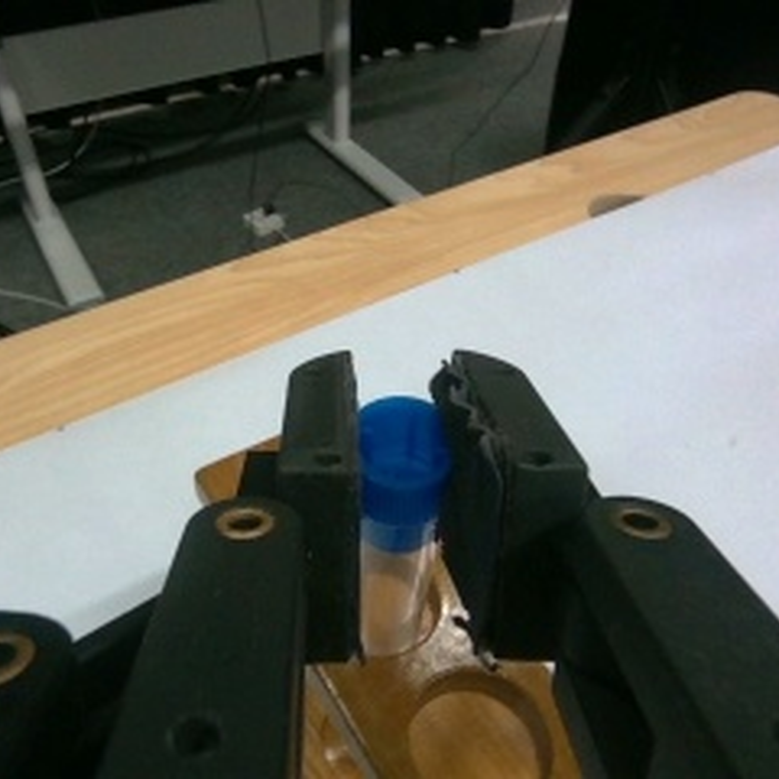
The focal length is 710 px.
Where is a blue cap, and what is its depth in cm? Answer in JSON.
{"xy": [404, 449], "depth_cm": 9.4}
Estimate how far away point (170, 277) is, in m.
1.424
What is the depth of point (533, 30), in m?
2.493
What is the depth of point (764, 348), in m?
0.310
